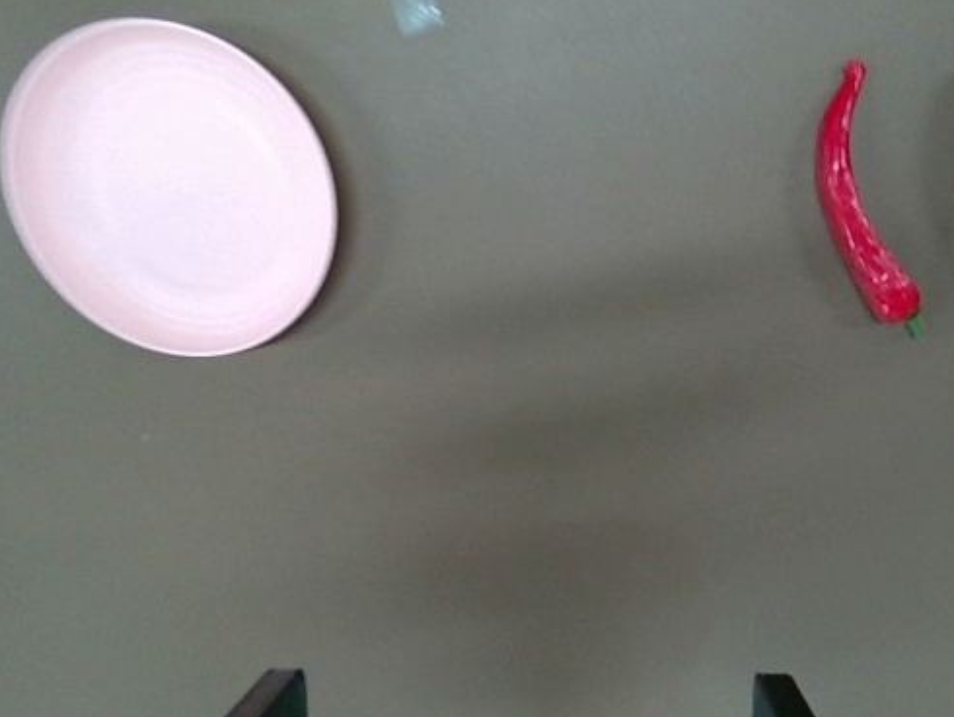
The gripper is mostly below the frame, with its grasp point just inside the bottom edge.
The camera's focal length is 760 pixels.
What's the sideways correction so the jaws line up with the pink plate at column 170, row 191?
Just about 24.6 cm left.
